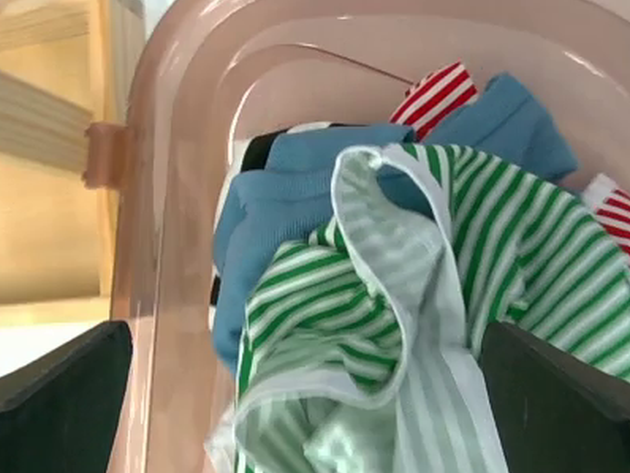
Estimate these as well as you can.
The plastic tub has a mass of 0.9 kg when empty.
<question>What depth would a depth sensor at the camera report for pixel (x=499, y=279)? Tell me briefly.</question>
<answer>Pixel (x=499, y=279) is at a depth of 10.2in.</answer>
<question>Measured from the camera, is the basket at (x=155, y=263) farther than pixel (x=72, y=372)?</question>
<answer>yes</answer>
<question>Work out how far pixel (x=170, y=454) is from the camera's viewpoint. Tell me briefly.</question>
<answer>In camera coordinates, pixel (x=170, y=454) has a depth of 14.7in.</answer>
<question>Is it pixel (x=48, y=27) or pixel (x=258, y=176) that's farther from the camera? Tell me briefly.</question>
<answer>In this photo, of pixel (x=48, y=27) and pixel (x=258, y=176), the more distant one is pixel (x=48, y=27).</answer>
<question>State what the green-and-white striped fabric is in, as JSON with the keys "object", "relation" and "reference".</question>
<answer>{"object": "green-and-white striped fabric", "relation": "in", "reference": "pinkish plastic tub"}</answer>
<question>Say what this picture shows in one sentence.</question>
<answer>A pile of striped and plain fabric items, including green-and-white, red-and-white and blue pieces, lies in a pinkish plastic tub, with dark gripper fingers at the lower edges of the view.</answer>
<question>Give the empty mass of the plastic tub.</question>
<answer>0.9 kg</answer>
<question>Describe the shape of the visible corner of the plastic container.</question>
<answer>The corner of the container is rounded.</answer>
